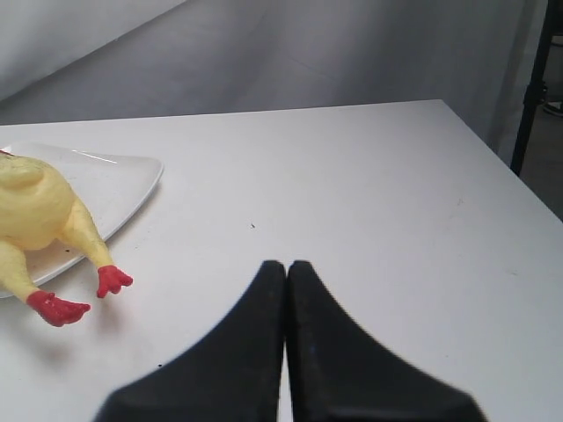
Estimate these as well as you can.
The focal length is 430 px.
i need the depth for the spot at pixel column 479, row 349
Round it. Answer: about 12 inches
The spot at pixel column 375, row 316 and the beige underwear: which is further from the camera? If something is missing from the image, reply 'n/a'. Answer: n/a
Give a pixel on the plate, and its distance along the optical axis in inches. If something is missing from the image, reply 'n/a'. Answer: column 119, row 180, 20 inches
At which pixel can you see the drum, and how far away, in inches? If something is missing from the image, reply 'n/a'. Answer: n/a
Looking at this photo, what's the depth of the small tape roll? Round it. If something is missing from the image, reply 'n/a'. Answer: n/a
